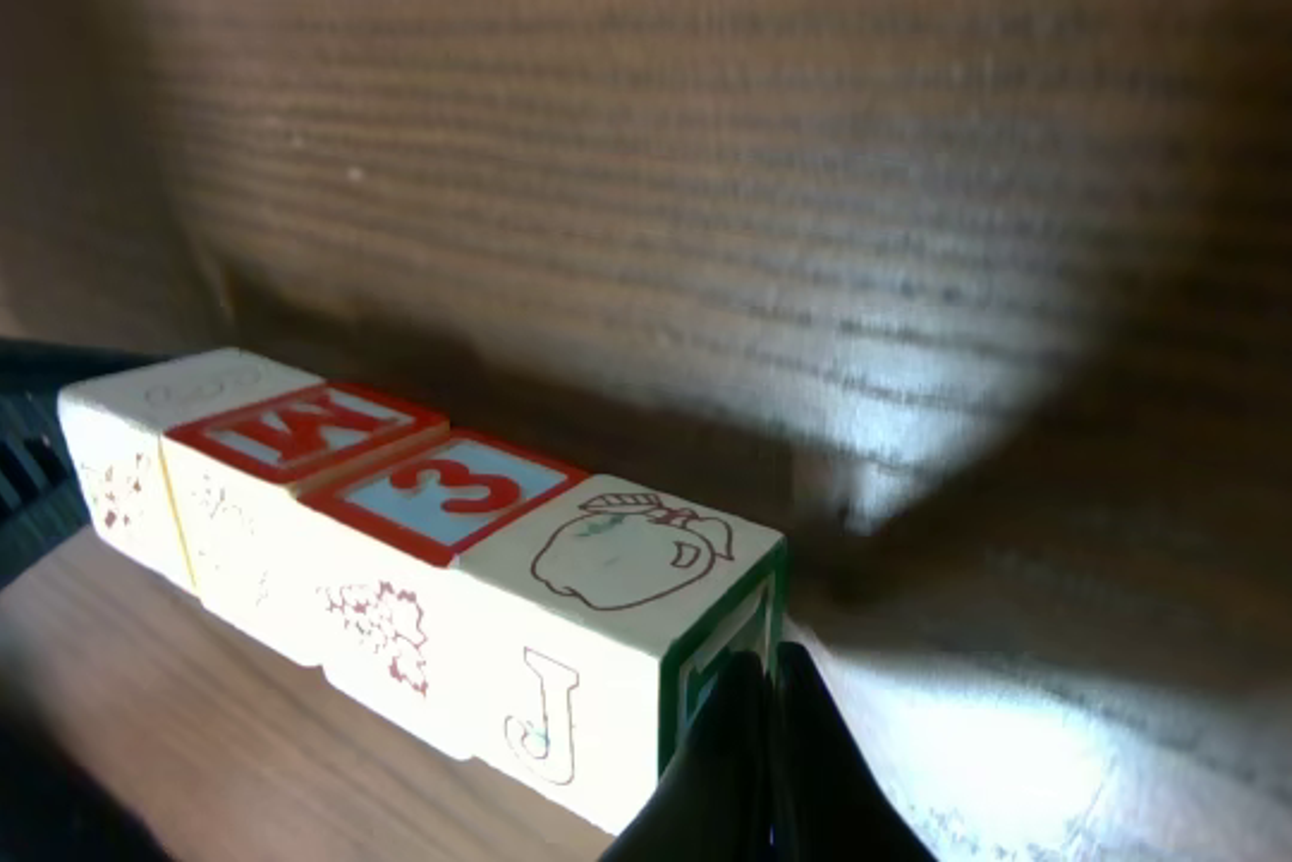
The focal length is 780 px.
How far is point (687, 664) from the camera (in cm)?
8.4
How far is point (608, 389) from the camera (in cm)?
10.7
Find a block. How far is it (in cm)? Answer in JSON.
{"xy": [120, 408], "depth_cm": 11.7}
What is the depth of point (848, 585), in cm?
9.8
